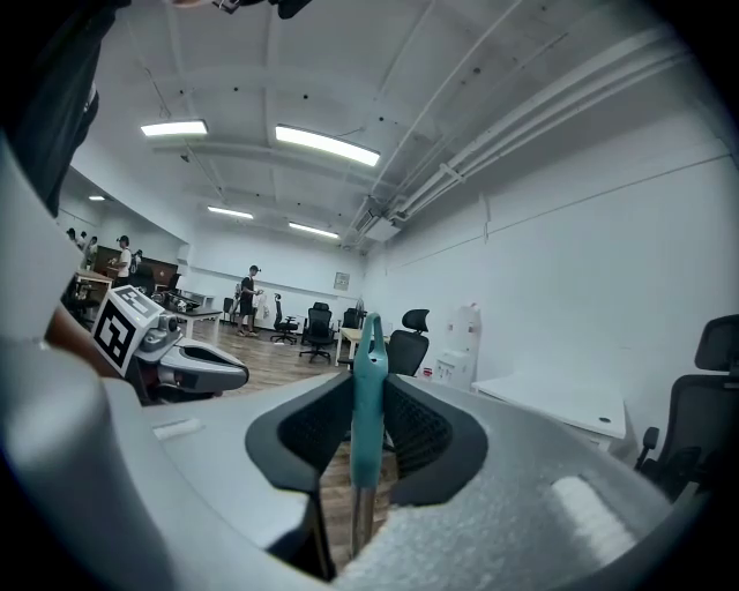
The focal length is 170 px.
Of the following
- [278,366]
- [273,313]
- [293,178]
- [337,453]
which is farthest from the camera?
[273,313]

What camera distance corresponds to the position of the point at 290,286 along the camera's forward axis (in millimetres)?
4865

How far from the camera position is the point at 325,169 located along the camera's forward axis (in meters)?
2.587

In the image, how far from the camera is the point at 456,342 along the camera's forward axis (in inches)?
62.25

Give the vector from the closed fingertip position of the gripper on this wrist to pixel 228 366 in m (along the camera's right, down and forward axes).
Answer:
(-0.161, 0.035, 0.059)

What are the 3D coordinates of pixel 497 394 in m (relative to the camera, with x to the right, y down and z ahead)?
(0.732, 0.580, 0.781)

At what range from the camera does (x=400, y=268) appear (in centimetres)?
339.0

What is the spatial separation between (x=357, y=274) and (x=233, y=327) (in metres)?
4.031

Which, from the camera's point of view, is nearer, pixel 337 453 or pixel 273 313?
pixel 337 453

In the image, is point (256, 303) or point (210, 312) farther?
point (256, 303)

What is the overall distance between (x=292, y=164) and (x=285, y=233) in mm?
2758

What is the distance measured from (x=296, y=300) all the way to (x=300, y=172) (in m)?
3.450

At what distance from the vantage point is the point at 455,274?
6.595 feet

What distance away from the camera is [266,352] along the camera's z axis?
9.805 ft

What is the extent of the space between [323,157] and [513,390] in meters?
3.623

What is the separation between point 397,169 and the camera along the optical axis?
2.518 meters

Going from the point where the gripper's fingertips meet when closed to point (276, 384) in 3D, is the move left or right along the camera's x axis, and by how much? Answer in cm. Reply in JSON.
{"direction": "left", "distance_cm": 117.1}

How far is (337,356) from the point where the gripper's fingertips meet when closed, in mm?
3229

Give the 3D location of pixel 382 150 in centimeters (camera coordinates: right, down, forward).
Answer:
(20.9, -215.8, 220.9)

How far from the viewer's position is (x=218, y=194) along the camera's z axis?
3157 mm

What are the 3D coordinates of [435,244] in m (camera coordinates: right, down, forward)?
(1.002, -0.731, 2.465)

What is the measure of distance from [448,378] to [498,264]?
1.204 metres

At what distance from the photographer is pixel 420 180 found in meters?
2.596

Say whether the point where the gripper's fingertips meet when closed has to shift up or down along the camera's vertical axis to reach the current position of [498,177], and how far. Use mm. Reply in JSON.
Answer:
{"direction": "up", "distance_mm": 1380}

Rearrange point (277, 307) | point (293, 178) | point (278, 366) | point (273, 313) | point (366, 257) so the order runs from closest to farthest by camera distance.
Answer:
point (278, 366) → point (293, 178) → point (277, 307) → point (273, 313) → point (366, 257)

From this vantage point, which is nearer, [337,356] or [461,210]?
[461,210]

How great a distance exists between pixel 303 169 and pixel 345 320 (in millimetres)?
3966
